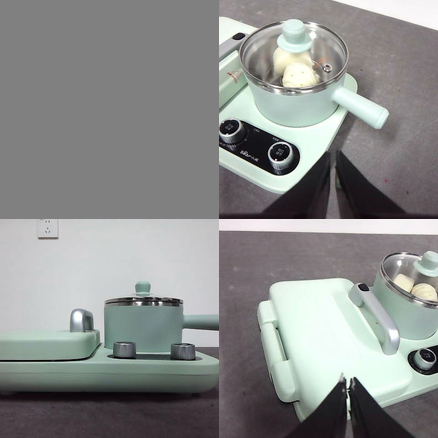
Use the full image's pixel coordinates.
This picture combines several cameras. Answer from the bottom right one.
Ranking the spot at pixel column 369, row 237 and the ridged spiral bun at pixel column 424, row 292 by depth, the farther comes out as the spot at pixel column 369, row 237.
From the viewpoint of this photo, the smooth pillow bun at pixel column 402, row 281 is 0.423 m away.
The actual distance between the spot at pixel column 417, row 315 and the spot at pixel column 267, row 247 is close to 0.477 m.
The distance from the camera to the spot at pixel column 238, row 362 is 0.389 m.
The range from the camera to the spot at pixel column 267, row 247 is 0.653 m.
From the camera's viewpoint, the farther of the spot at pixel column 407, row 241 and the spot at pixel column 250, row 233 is the spot at pixel column 407, row 241.
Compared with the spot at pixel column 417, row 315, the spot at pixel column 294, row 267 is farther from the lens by 0.244 m.
